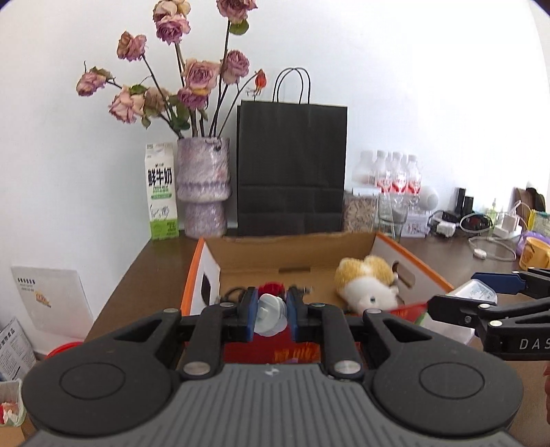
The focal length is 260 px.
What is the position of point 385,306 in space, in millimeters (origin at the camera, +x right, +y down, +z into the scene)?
(145, 98, 298)

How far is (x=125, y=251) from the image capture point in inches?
27.38

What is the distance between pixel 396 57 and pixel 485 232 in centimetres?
68.6

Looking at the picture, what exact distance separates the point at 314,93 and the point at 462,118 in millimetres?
599

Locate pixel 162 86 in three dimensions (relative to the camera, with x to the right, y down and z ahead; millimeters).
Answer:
(-294, -382, 564)

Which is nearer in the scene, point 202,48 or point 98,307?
point 202,48

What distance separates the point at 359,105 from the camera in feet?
2.131

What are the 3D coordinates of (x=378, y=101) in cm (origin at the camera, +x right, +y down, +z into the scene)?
(31.7, -38.4, 65.1)

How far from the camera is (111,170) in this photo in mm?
614

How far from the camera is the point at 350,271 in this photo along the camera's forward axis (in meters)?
0.357

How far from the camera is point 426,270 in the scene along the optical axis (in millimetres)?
324

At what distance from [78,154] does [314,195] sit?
2.277 ft

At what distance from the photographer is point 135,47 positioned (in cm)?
35.7

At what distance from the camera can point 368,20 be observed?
55.6 cm

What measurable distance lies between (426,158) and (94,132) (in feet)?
3.421

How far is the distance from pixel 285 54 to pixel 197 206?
0.471 metres

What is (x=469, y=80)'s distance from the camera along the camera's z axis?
25.47 inches

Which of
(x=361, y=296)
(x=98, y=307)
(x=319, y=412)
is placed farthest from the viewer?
(x=98, y=307)

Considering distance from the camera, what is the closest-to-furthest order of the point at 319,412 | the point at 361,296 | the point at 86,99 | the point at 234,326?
the point at 319,412, the point at 234,326, the point at 361,296, the point at 86,99

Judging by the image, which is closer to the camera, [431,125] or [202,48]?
[202,48]

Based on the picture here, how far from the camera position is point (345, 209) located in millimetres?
633

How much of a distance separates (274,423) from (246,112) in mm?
582

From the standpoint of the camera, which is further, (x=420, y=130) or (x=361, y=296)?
(x=420, y=130)
